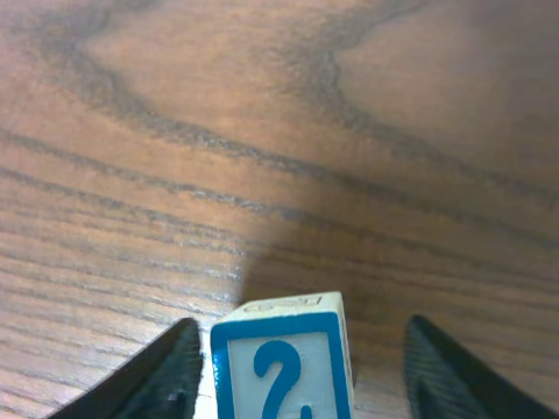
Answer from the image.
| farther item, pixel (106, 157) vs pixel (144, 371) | pixel (106, 157) |
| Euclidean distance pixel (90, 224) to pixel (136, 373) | 2.9 in |
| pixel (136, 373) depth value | 2.7 in |
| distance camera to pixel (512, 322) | 4.0 in |
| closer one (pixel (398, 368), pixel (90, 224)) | pixel (398, 368) |
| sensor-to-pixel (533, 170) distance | 4.1 in |
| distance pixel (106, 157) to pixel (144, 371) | 3.3 in |
